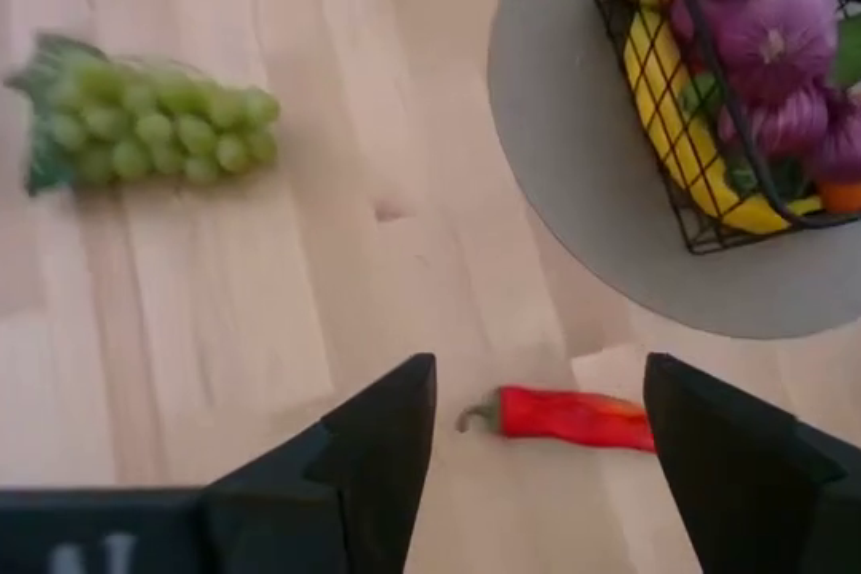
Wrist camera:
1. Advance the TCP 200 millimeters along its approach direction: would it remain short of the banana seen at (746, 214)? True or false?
True
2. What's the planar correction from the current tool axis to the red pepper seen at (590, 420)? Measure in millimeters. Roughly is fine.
42 millimeters right and 117 millimeters down
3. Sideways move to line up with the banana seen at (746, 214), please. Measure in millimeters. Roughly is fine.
150 millimeters right
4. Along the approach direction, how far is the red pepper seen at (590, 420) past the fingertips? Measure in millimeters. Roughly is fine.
153 millimeters
